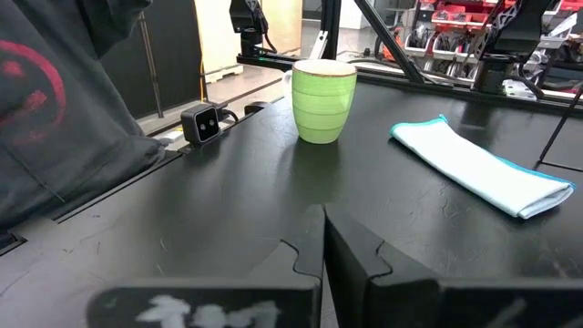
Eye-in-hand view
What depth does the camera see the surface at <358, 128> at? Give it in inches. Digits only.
19.4

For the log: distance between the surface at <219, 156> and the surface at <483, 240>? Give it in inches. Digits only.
12.7

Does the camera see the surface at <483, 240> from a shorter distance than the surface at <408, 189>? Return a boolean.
true

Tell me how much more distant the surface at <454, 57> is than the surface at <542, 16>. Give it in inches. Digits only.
60.5

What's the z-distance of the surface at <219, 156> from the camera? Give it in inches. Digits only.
16.0

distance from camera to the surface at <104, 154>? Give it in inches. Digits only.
15.4

